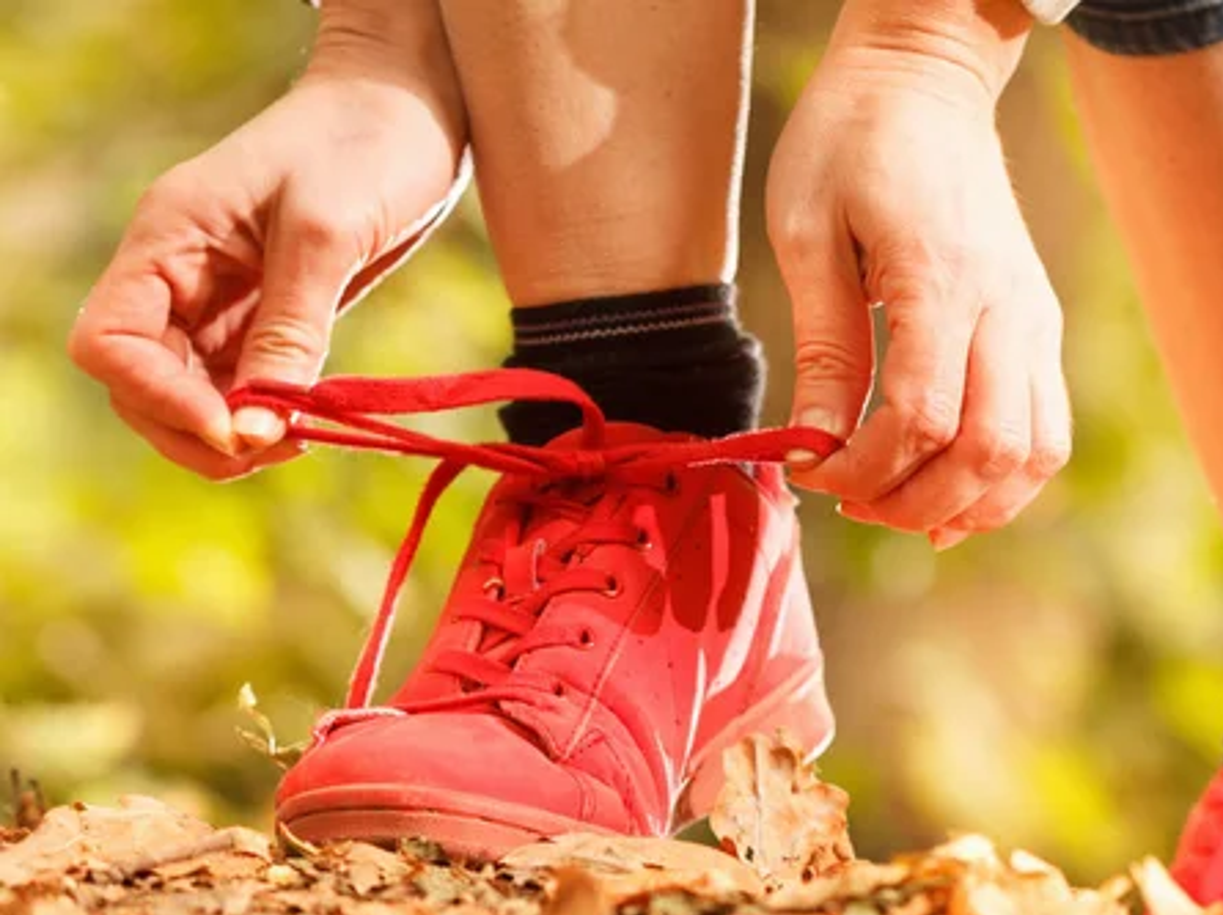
The pink sneaker located at (567, 630) has a depth from the camera of 0.83m.
The shoe sole located at (523, 822) sits 0.78m from the camera.
The distance between the lens and the red shoelace located at (515, 460) is 0.84m.
In this image, the depth of point (394, 179) is roughly 0.84m.
Measured from the camera, point (1174, 168) is 0.91m away.
The estimated distance from the shoe sole located at (523, 822) to point (625, 243) is 0.20m.
